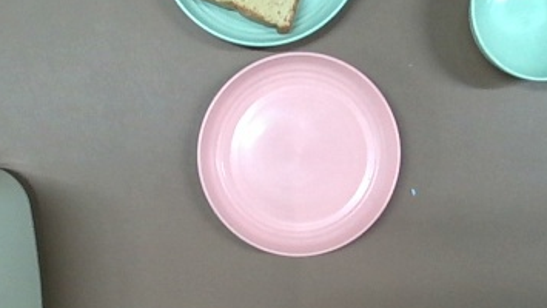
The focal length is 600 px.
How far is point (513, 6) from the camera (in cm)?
57.5
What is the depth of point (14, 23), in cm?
60.0
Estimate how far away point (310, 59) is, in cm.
58.9
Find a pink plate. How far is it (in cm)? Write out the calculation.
Location: (296, 154)
Endpoints: (197, 154), (401, 154)
Size in the image = 401 - 197 = 204 px
Physical size ≈ 20.3 cm
Depth = focal length * physical size / size in the image = 600 * 20.3 / 204 = 59.7 cm
